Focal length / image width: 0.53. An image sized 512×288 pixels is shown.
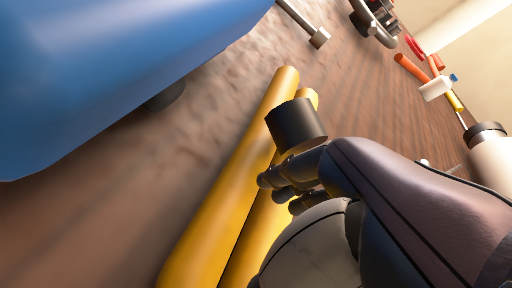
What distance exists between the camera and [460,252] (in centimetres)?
4.9

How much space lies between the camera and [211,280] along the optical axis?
0.534 feet

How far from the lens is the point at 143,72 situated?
0.428 feet

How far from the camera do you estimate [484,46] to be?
7.273ft

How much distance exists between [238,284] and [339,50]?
634 mm

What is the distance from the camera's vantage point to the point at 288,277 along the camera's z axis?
7.7 centimetres

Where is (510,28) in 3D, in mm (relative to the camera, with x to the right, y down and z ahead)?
(1916, -869, 2102)

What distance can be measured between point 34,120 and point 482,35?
2911 millimetres

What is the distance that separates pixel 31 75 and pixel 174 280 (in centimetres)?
11.9

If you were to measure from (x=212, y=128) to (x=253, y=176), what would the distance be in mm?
74

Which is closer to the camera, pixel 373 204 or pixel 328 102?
pixel 373 204

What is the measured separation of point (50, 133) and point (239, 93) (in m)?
0.239

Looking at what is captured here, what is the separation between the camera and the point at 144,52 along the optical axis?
12.3cm

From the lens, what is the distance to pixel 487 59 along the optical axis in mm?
2257

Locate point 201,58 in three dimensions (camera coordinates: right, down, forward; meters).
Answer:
(-0.042, -0.065, 0.213)

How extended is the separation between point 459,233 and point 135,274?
0.174 meters

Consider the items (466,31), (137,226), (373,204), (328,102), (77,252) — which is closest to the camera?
(373,204)

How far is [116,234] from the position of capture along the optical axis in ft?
0.568

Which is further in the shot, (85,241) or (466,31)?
(466,31)

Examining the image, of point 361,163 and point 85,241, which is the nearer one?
point 361,163

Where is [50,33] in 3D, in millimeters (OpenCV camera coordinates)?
(-65, -35, 88)

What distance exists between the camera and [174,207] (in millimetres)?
207

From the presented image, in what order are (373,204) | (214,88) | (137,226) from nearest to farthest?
(373,204) → (137,226) → (214,88)
